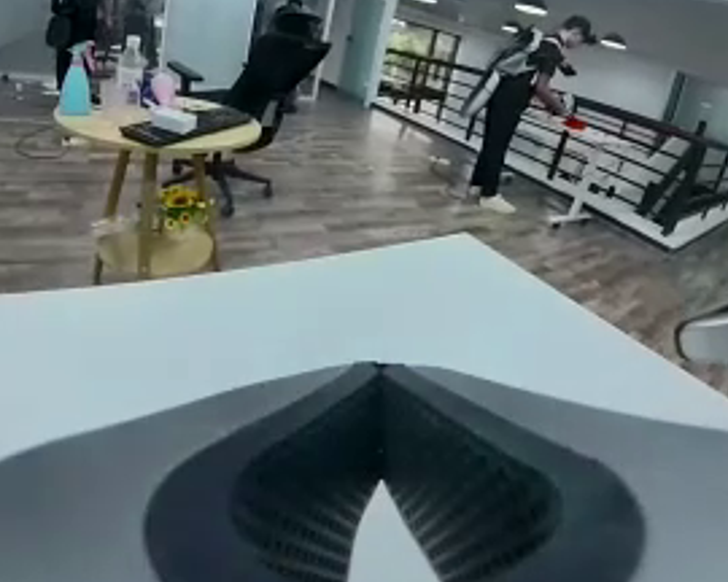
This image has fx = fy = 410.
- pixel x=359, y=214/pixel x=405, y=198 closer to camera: pixel x=359, y=214
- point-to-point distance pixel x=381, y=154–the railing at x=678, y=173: 278 centimetres
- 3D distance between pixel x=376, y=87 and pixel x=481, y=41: 162 centimetres
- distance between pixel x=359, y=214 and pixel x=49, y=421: 229 centimetres
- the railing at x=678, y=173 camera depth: 299 centimetres
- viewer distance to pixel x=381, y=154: 368 centimetres
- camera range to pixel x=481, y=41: 443 centimetres
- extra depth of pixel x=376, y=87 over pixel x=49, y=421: 495 centimetres
